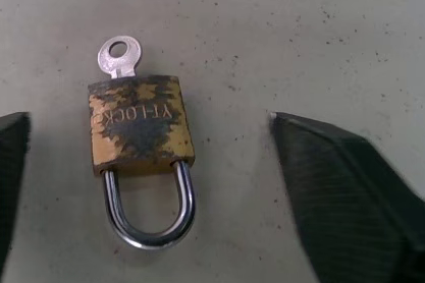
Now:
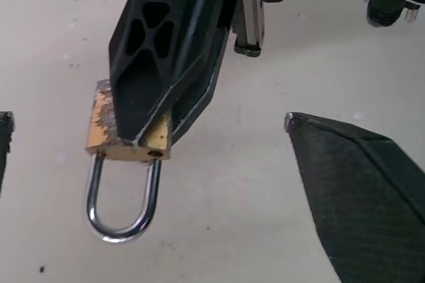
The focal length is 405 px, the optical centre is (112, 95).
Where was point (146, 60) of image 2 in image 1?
moved
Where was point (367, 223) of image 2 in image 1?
on the gripper
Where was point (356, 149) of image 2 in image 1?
on the gripper
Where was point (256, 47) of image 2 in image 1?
moved
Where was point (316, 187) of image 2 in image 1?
on the gripper
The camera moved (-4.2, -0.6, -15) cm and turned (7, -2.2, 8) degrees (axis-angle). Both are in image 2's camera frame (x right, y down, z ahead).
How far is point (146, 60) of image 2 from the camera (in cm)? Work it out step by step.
Same point in image 1: it moved, so can't triangulate
Depth by eye ≈ 11.1 cm
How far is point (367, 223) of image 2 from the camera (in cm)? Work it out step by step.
Same point in image 1: it moves with the camera, so can't triangulate
Depth by eye ≈ 7.0 cm
